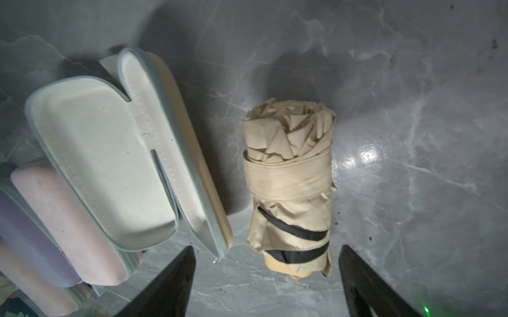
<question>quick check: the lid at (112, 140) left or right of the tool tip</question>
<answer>Left.</answer>
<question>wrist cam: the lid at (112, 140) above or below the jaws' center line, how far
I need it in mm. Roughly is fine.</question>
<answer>Up: 16 mm.</answer>
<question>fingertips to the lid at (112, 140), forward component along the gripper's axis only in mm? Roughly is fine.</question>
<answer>111 mm.</answer>
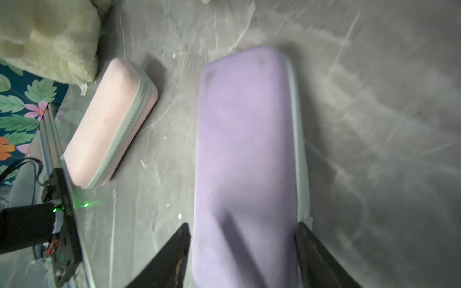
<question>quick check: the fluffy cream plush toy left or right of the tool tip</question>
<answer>Left.</answer>
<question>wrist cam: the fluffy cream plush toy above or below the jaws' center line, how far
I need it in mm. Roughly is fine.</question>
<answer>Up: 119 mm.</answer>
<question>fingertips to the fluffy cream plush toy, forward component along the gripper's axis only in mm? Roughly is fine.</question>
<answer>241 mm.</answer>
